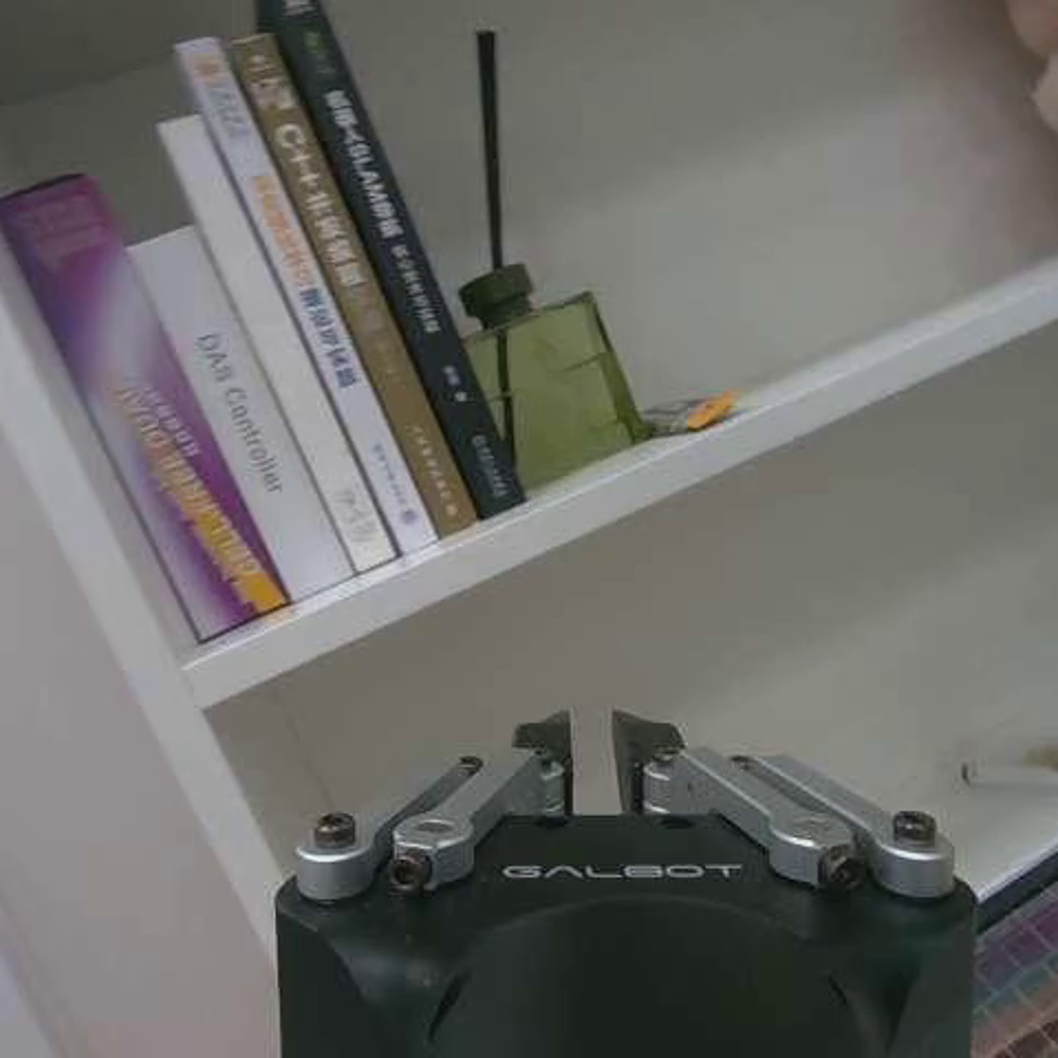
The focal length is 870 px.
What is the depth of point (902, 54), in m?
0.67
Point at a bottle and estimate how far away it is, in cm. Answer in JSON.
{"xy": [549, 373], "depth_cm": 47.5}
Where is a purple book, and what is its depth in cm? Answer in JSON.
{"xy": [58, 225], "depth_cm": 36.1}
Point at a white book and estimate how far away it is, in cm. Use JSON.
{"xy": [206, 67], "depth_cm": 36.8}
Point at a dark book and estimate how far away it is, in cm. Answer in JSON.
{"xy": [362, 153], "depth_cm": 38.6}
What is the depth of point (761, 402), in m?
0.42
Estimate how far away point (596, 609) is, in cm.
62.0
